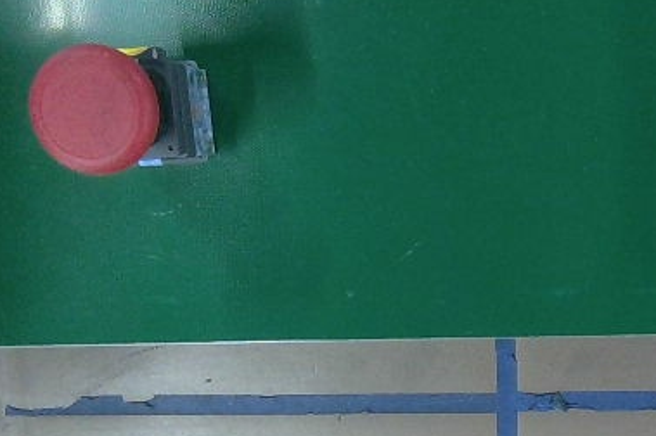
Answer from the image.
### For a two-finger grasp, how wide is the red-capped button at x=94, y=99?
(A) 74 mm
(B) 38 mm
(B)

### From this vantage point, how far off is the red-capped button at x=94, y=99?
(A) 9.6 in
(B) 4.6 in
(A)

